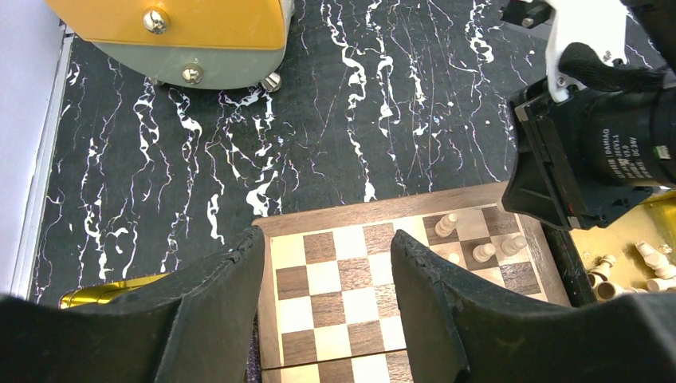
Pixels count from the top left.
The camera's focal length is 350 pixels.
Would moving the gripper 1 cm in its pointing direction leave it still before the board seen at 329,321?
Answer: Yes
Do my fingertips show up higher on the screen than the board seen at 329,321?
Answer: Yes
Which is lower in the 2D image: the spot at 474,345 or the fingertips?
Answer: The spot at 474,345
